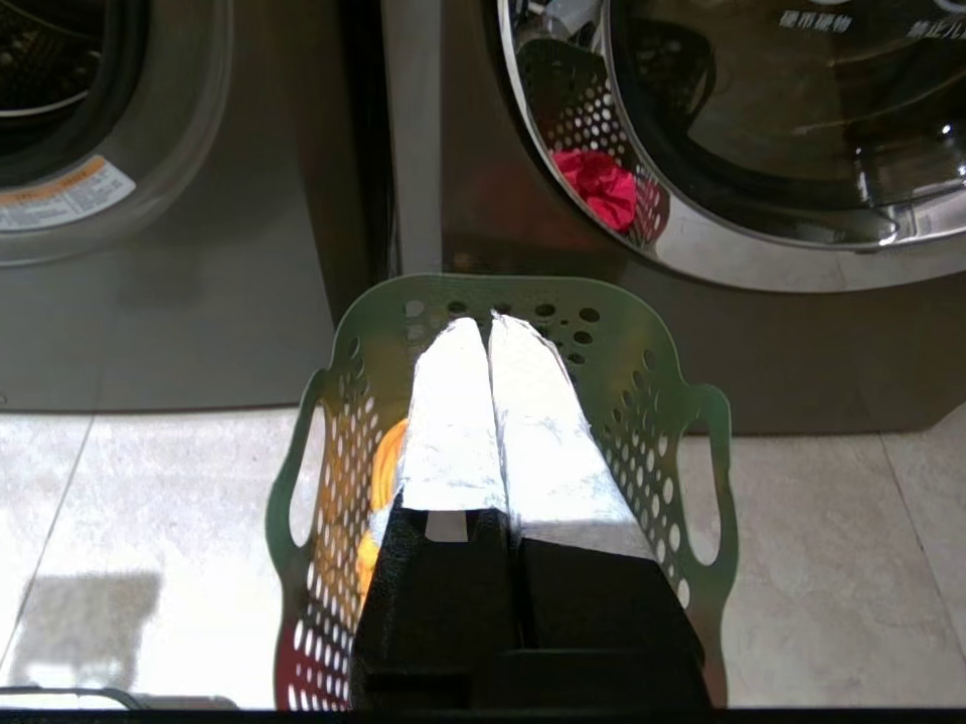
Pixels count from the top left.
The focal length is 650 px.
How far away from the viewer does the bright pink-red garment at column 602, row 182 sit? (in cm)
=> 47.4 cm
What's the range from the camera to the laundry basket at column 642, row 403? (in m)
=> 0.555 m
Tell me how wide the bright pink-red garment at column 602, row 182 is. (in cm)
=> 3.5 cm
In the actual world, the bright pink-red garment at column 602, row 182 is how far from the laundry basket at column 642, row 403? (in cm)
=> 19.5 cm
